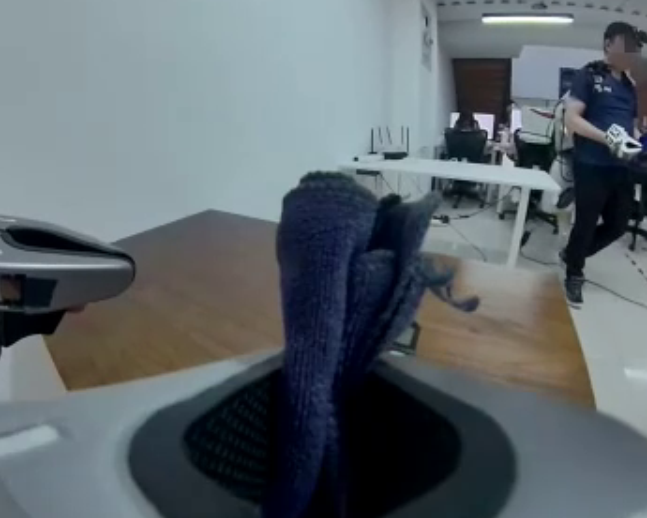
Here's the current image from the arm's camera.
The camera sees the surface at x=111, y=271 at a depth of 0.16 meters.
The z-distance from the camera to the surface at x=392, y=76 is 2.11 meters.
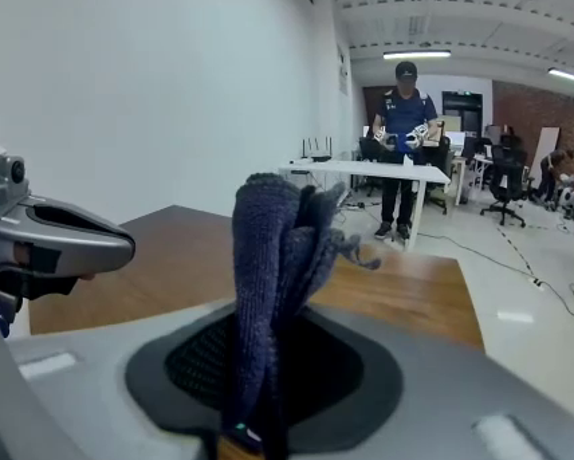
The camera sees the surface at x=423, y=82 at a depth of 4.19 meters.
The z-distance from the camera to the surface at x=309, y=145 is 1.97 meters.
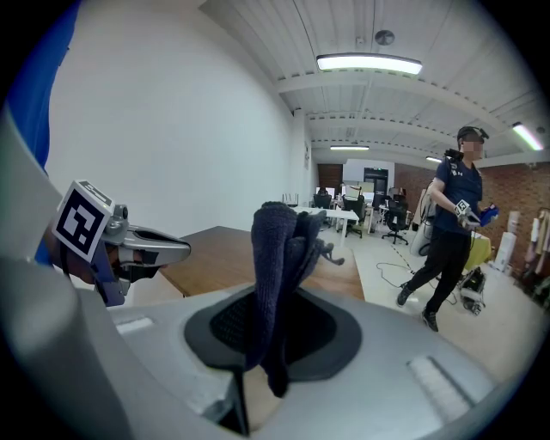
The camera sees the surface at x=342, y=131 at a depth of 3.17 meters.
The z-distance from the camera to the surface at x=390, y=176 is 4.03 meters.
